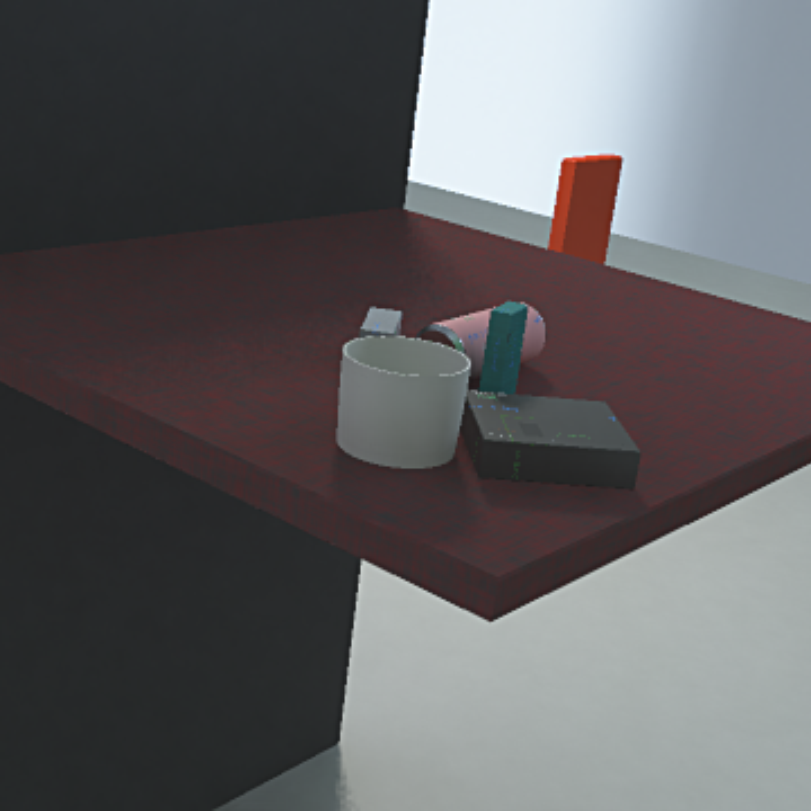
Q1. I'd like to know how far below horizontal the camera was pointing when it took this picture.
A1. 19°

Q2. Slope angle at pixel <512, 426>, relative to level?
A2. 0°

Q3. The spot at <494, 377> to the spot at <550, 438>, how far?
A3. 14.1 cm

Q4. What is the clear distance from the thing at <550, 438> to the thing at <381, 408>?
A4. 0.9 cm

